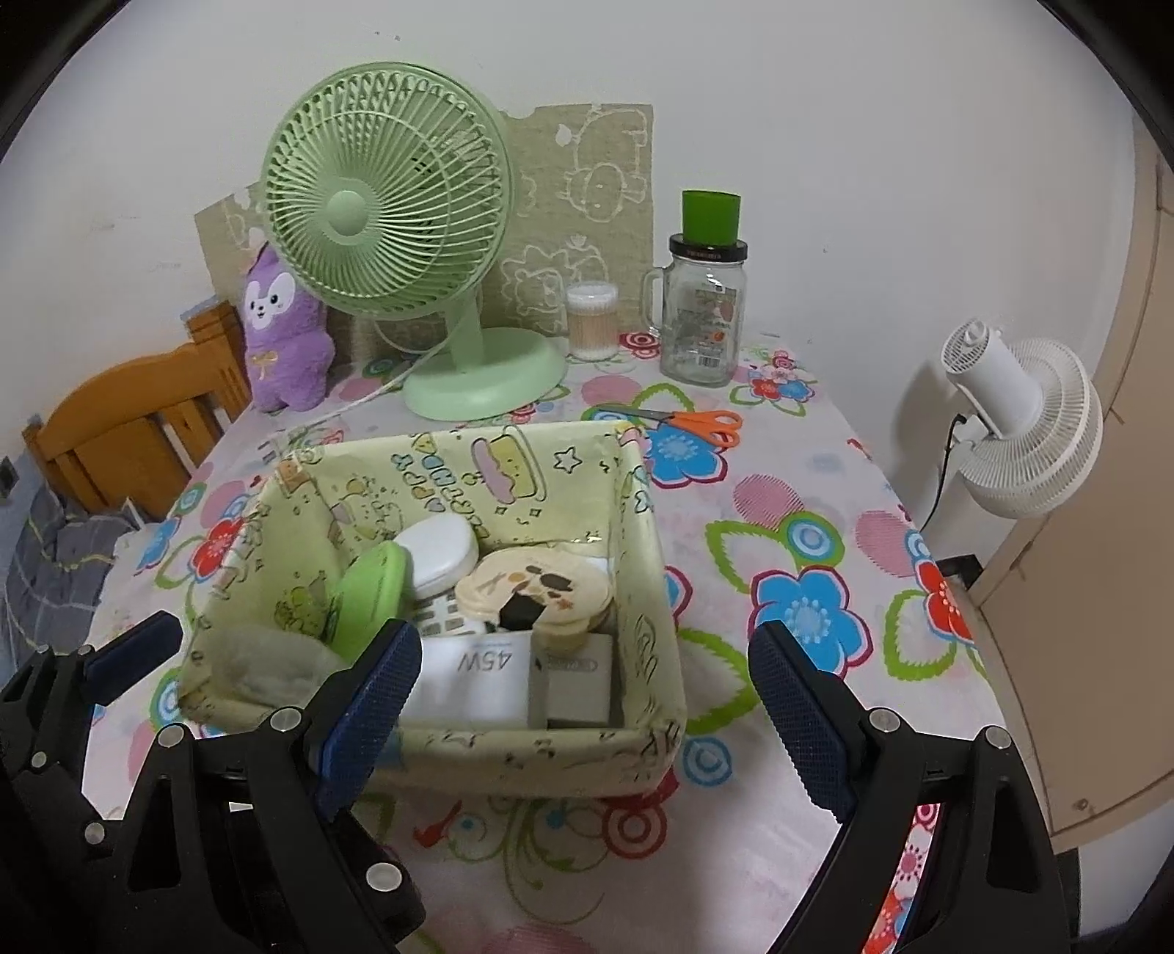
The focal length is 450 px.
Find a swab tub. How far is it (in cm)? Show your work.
Pixel: (591, 320)
Opposite edges: (567, 321), (618, 320)
Size in the image = √((618 - 567)² + (321 - 320)²) = 51 px
Actual size ≈ 5.3 cm
Depth = focal length × actual size / size in the image = 450 × 5.3 / 51 = 46.8 cm
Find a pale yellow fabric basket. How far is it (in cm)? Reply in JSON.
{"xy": [514, 760], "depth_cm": 11.1}
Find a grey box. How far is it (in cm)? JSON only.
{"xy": [580, 683], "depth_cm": 19.0}
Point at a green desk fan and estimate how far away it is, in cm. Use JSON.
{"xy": [382, 213], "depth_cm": 23.4}
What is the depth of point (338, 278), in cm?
27.9
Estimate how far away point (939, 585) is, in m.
0.24
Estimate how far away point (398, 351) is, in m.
0.53
